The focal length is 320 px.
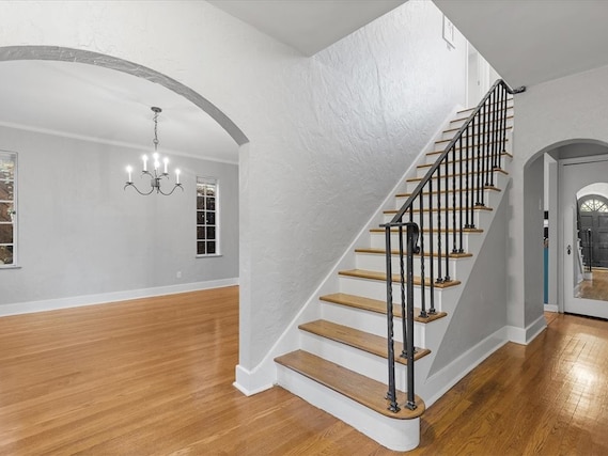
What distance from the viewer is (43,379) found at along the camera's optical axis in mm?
2560

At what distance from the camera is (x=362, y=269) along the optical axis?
300 centimetres

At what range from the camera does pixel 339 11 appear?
2.05 meters

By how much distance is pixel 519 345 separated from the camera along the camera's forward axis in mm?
3038

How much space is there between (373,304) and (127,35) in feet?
7.36

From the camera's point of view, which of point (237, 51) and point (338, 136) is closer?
point (237, 51)

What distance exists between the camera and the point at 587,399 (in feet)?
6.74

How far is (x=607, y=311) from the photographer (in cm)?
379

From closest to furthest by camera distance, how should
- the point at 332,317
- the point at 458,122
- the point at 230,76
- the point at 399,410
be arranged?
the point at 399,410, the point at 230,76, the point at 332,317, the point at 458,122

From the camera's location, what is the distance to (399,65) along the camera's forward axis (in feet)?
11.8

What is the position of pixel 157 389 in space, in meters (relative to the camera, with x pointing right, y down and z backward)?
(-1.04, 1.15, -2.35)

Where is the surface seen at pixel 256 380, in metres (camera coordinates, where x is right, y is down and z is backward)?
(-0.33, 1.07, -2.28)

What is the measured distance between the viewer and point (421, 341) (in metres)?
1.98

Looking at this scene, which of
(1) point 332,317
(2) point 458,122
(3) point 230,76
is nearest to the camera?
(3) point 230,76

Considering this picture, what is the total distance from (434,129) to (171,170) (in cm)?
447

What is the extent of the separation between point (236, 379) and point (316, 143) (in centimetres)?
192

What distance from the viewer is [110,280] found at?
5312mm

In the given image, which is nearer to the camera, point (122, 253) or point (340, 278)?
point (340, 278)

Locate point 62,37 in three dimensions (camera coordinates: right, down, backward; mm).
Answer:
(-1092, -862, -1514)

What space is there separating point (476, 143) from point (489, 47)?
1.43 meters

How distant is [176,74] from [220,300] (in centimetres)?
407

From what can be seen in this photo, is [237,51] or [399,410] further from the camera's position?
[237,51]

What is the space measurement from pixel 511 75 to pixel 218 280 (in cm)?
574
